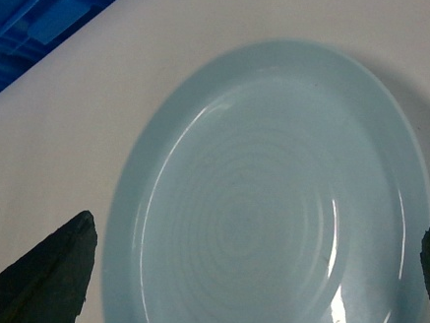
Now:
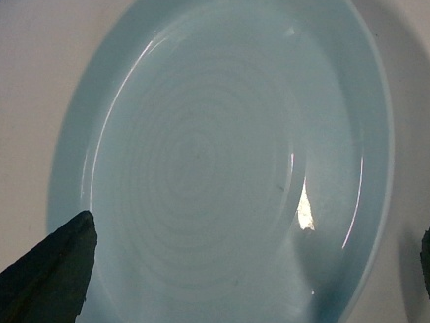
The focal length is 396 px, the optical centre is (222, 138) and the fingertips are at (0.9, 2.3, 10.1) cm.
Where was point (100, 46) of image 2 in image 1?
[161, 108]
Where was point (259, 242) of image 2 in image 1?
[304, 308]
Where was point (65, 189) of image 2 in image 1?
[119, 238]
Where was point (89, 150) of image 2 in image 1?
[142, 202]
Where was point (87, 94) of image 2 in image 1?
[145, 149]
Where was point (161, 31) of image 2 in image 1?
[217, 98]
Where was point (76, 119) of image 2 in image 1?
[133, 172]
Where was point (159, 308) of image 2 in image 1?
out of view
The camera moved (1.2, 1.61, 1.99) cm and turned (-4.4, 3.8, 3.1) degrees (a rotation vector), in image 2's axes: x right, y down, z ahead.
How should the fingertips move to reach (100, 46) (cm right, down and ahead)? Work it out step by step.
Match in image 1: (161, 108)
Lens distortion: small
Without the rotation = (161, 108) rotated by (4.4, -3.8, -3.1) degrees = (131, 81)
Disparity in y = 81 − 46 = 35 px
Pixels from centre = 81 − 138 = -57 px
Depth = (focal length × move down − pixels from centre × move ahead) ÷ disparity = (396 × 1.61 − (-57) × 1.99) ÷ 35 = (637.56 − (-113.43)) ÷ 35 = 750.99 ÷ 35 = 21.5 cm
Right of the camera = (x − centre x) × depth ÷ focal length = (100 − 222) × 21.5 ÷ 396 = -6.6 cm
Down from the camera = (y − centre y) × depth ÷ focal length = (46 − 138) × 21.5 ÷ 396 = -5.0 cm
Offset = (right, down, depth) − fingertips = (-6.6, -5.0, 21.5) − (0.9, 2.3, 10.1) = (-7.5, -7.3, 11.4) cm
If I closed now, would that point be between the fingertips? no
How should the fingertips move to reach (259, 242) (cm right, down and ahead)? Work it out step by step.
Match in image 1: (304, 308)
Lens distortion: small
Without the rotation = (304, 308) rotated by (4.4, -3.8, -3.1) degrees = (283, 268)
Disparity in y = 268 − 242 = 26 px
Pixels from centre = 268 − 138 = 130 px
Depth = (focal length × move down − pixels from centre × move ahead) ÷ disparity = (396 × 1.61 − 130 × 1.99) ÷ 26 = (637.56 − 258.7) ÷ 26 = 378.86 ÷ 26 = 14.6 cm
Right of the camera = (x − centre x) × depth ÷ focal length = (259 − 222) × 14.6 ÷ 396 = 1.4 cm
Down from the camera = (y − centre y) × depth ÷ focal length = (242 − 138) × 14.6 ÷ 396 = 3.8 cm
Offset = (right, down, depth) − fingertips = (1.4, 3.8, 14.6) − (0.9, 2.3, 10.1) = (0.5, 1.5, 4.5) cm
If I closed now, would that point be between the fingertips? no
